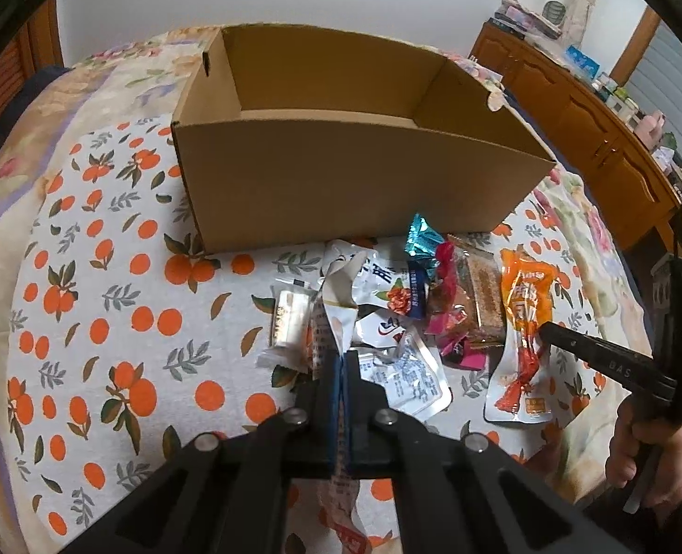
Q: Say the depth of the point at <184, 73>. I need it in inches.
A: Approximately 16.5 in.
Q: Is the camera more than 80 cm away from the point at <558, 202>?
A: no
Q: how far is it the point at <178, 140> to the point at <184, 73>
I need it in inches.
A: Looks like 20.7 in.
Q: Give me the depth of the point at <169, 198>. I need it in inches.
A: It's 9.2 in away.
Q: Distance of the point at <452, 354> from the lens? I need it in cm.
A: The camera is 21.2 cm from the point at <452, 354>.
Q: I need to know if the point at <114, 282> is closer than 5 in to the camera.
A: no
